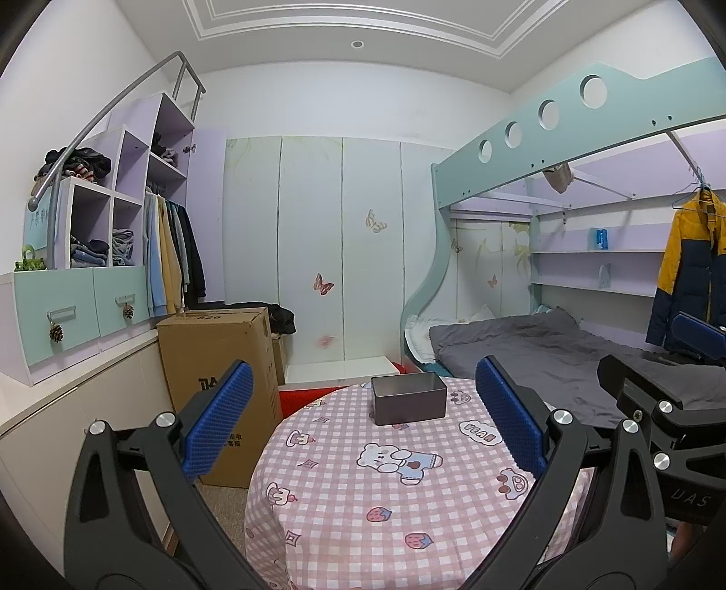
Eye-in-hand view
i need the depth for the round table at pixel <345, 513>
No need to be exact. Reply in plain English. The z-distance from the camera to the round table at pixel <345, 513> is 26 cm.
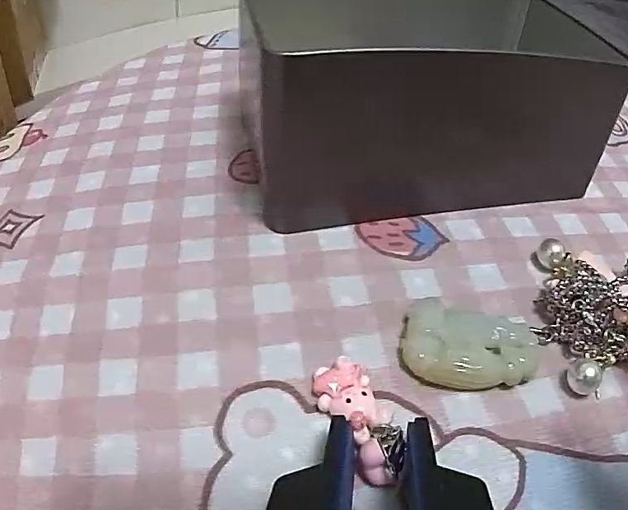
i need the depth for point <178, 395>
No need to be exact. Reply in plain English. The z-distance from the camera to point <178, 395> is 13 cm.
